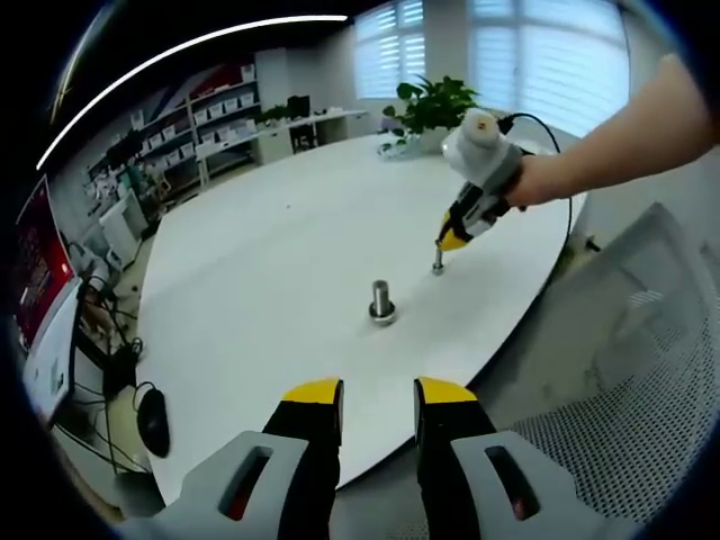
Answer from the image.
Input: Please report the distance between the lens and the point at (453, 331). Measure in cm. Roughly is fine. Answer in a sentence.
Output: The distance from the camera to the point at (453, 331) is 31 cm.
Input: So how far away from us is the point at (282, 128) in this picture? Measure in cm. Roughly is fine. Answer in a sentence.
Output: In camera coordinates, the point at (282, 128) has a depth of 238 cm.
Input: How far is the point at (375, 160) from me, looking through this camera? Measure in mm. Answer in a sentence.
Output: The point at (375, 160) has a depth from the camera of 872 mm.
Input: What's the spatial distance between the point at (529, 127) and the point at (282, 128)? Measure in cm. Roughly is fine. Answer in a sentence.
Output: The direct distance between the point at (529, 127) and the point at (282, 128) works out to 278 cm.
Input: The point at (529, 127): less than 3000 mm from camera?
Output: yep
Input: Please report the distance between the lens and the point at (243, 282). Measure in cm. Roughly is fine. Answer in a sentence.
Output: The range from the camera to the point at (243, 282) is 40 cm.
